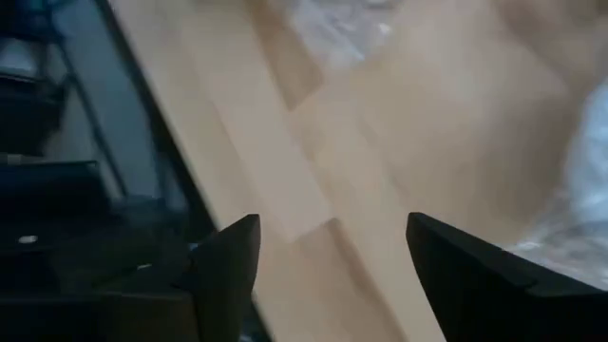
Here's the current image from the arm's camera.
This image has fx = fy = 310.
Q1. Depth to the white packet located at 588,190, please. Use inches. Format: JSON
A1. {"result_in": 4.3}

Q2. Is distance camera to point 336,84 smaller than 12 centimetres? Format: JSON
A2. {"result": false}

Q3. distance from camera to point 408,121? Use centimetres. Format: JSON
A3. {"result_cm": 15.9}

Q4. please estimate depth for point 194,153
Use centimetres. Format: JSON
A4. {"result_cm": 24.5}

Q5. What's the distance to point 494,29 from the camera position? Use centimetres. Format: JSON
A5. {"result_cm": 13.7}

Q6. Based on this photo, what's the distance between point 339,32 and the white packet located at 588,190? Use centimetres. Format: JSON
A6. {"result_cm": 13.5}

